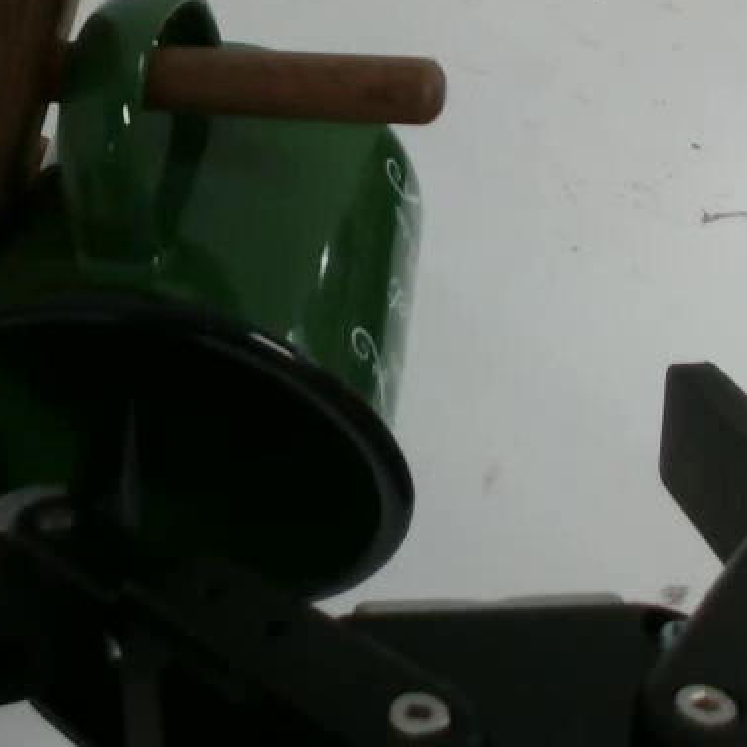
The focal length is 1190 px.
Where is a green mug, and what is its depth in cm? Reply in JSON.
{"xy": [129, 321], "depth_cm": 17.7}
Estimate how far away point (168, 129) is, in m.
0.208
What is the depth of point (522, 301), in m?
0.371
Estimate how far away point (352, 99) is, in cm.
16.8
